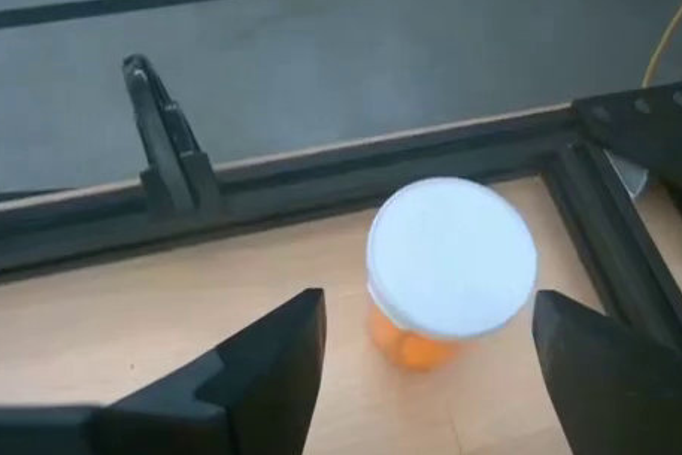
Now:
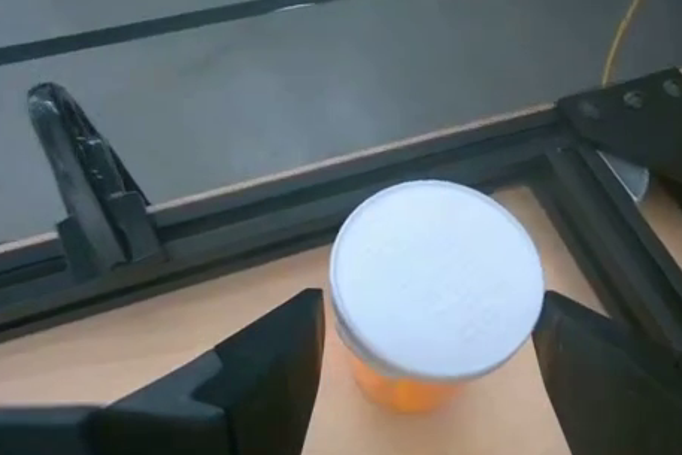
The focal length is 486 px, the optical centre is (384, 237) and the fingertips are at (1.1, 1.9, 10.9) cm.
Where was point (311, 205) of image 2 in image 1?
[353, 175]
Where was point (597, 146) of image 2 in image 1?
[604, 146]
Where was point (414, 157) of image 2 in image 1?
[443, 141]
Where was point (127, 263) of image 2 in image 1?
[195, 210]
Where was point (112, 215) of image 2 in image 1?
[186, 170]
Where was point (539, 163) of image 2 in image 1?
[551, 156]
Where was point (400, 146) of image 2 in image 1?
[431, 132]
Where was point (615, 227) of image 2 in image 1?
[611, 220]
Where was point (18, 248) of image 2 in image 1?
[109, 190]
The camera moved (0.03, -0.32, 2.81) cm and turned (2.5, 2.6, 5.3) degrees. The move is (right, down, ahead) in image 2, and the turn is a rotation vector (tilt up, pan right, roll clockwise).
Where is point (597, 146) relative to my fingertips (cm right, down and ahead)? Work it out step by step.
In image 1: (604, 146)
Lens distortion: small
Without the rotation = (604, 146) rotated by (-2.5, -2.6, -5.3) degrees = (568, 151)
Shift in x = 568 - 597 = -29 px
Pixels from centre = 568 - 384 = 184 px
Depth = (focal length * move right - pixels from centre * move ahead) / shift = (486 * 0.03 - 184 * 2.81) / (-29) = (14.58 - 517.04) / (-29) = -502.46 / (-29) = 17.3 cm
Right of the camera = (x - centre x) * depth / focal length = (597 - 384) * 17.3 / 486 = 7.6 cm
Down from the camera = (y - centre y) * depth / focal length = (146 - 237) * 17.3 / 486 = -3.2 cm
Offset = (right, down, depth) - fingertips = (7.6, -3.2, 17.3) - (1.1, 1.9, 10.9) = (6.5, -5.1, 6.4) cm
If I closed now, would that point be between the fingertips? no
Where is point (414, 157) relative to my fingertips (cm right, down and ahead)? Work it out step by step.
In image 1: (443, 141)
Lens distortion: small
Without the rotation = (443, 141) rotated by (-2.5, -2.6, -5.3) degrees = (412, 159)
Shift in x = 412 - 414 = -2 px, too small to triangulate
Depth by eye: about 17.5 cm
Right of the camera = (x - centre x) * depth / focal length = (414 - 384) * 17.5 / 486 = 1.1 cm
Down from the camera = (y - centre y) * depth / focal length = (157 - 237) * 17.5 / 486 = -2.9 cm
Offset = (right, down, depth) - fingertips = (1.1, -2.9, 17.5) - (1.1, 1.9, 10.9) = (0.0, -4.8, 6.6) cm
If I closed now, would that point be between the fingertips? no
